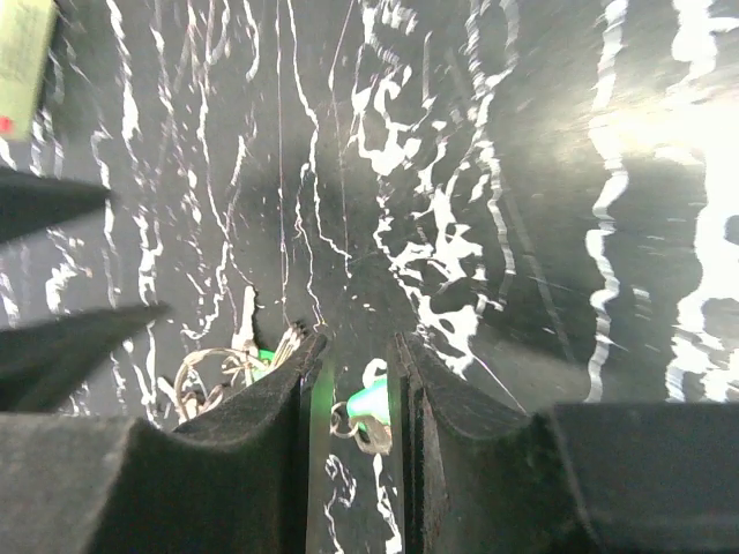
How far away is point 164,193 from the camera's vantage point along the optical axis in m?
0.289

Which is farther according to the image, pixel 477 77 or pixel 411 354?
pixel 477 77

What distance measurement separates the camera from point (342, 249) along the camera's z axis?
0.754ft

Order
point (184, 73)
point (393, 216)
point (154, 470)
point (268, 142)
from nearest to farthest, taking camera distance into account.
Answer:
1. point (154, 470)
2. point (393, 216)
3. point (268, 142)
4. point (184, 73)

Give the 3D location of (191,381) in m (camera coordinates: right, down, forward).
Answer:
(-0.124, 0.069, 0.313)

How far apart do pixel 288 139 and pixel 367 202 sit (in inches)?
2.23

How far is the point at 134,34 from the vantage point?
27.5 centimetres

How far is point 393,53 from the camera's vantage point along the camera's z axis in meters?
0.197

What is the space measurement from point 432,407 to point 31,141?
0.414 meters

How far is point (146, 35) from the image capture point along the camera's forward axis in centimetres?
27.1

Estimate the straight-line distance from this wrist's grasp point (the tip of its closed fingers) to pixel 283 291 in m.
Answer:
0.113

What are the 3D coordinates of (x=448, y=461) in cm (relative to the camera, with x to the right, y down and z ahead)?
(1.2, 2.7, 6.7)

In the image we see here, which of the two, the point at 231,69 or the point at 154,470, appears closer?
the point at 154,470

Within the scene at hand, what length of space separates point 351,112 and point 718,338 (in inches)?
6.85

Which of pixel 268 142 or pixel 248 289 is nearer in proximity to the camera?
pixel 268 142

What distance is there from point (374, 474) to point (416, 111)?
18.8 centimetres

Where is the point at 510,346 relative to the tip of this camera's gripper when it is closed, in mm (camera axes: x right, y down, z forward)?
(69, 12, 47)

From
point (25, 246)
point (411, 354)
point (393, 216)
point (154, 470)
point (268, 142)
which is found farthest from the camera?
point (25, 246)

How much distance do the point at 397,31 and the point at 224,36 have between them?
104mm

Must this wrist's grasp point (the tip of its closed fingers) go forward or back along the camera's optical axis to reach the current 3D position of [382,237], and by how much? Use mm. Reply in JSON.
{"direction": "forward", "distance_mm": 68}

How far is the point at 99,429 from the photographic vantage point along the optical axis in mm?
33

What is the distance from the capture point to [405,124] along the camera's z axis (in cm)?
20.1

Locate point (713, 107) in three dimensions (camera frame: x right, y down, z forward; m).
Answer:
(0.112, -0.057, 0.147)

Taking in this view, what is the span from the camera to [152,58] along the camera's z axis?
272mm

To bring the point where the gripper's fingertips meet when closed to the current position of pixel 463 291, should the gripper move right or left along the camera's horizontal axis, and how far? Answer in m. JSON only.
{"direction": "right", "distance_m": 0.050}

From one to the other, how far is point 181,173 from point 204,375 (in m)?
0.132

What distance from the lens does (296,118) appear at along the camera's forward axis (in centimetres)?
22.9
